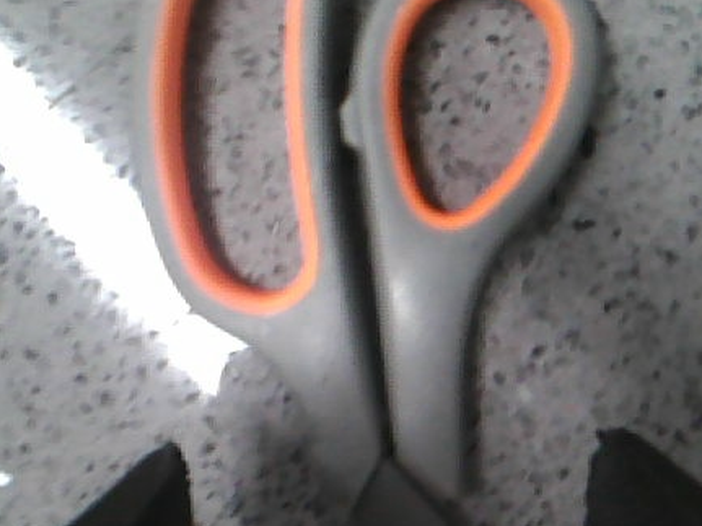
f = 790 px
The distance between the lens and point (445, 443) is 13.5 centimeters.
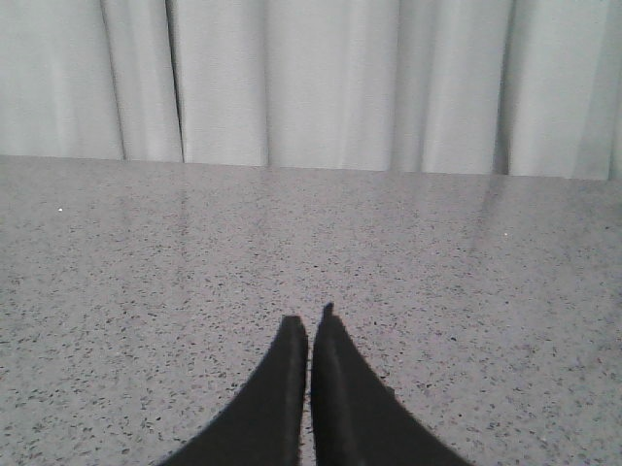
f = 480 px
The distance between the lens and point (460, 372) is 25.7 centimeters.
